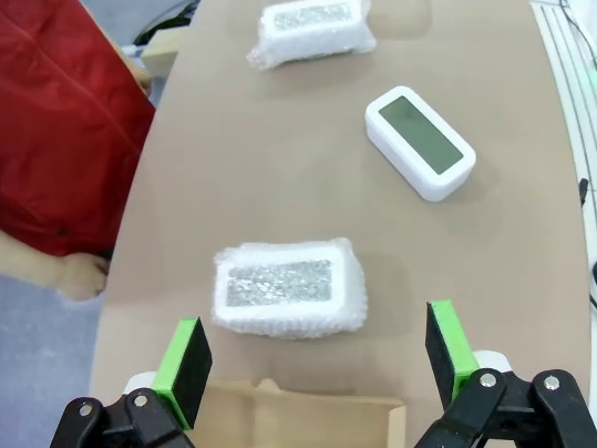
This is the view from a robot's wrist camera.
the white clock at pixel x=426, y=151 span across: 79 mm.
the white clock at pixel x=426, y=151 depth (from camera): 435 mm.
